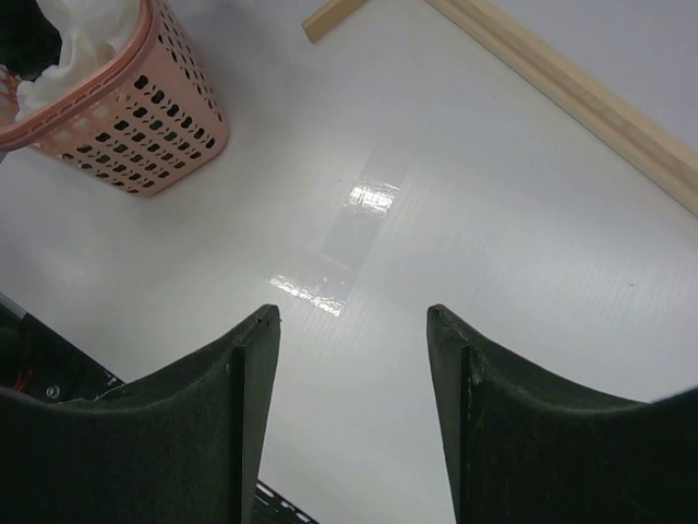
* **depth reading for point <584, 27>:** 43.8 cm
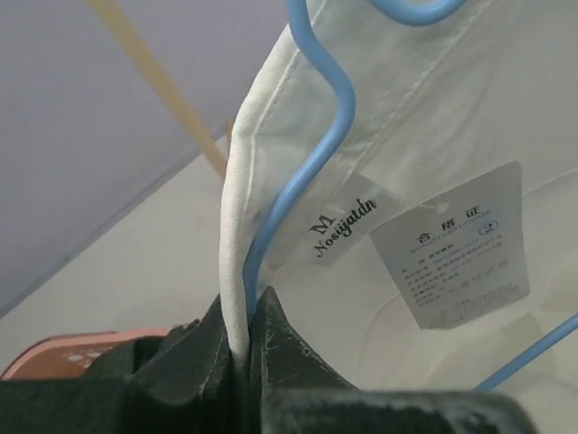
* **depth reading for point <216, 325>:** 10.4 cm
